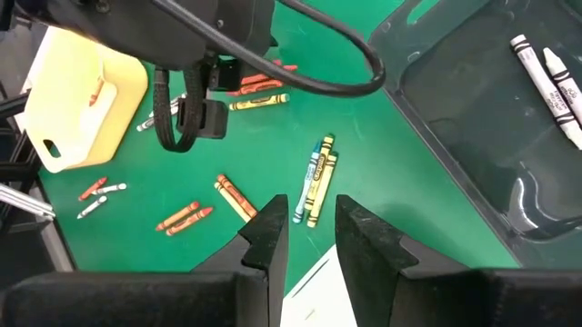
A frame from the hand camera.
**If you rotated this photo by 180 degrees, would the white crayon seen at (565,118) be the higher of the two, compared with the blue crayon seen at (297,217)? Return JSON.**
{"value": "no"}

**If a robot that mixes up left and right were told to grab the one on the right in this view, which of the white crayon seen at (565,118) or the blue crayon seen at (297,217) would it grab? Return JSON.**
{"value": "the blue crayon"}

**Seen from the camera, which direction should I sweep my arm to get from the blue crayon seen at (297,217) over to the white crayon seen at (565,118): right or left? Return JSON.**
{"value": "right"}

